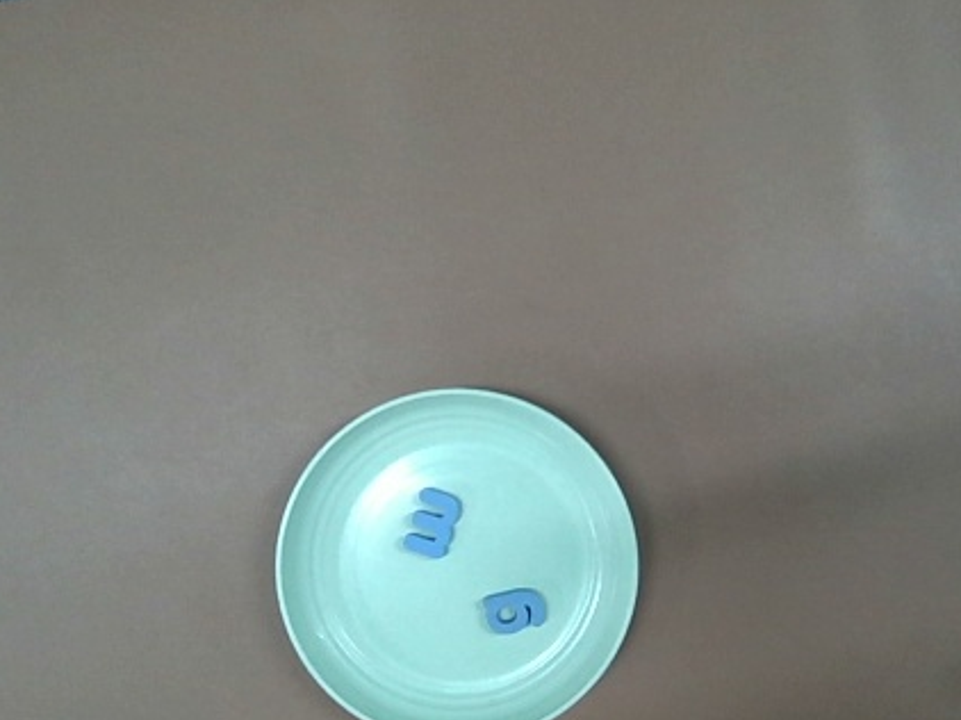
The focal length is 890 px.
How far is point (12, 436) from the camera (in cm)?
49.0
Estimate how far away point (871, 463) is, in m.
0.53
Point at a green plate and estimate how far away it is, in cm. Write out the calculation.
Position in the image: (456, 497)
Opposite edges: (276, 567), (636, 567)
Size in pixels = 636 - 276 = 360 px
Real size ≈ 19.8 cm
Distance = focal length · real size / size in pixels = 890 · 19.8 / 360 = 49.0 cm
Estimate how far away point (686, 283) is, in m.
0.51
